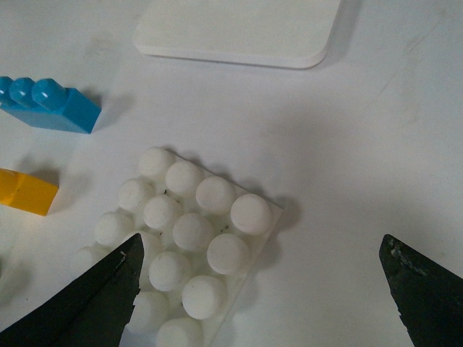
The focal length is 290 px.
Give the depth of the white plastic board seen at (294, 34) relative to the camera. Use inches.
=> 10.0 inches
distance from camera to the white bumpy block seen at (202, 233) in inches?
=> 7.7 inches
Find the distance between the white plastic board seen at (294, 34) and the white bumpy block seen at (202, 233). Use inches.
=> 7.5 inches
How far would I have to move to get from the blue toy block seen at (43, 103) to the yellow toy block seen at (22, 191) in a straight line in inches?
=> 3.0 inches
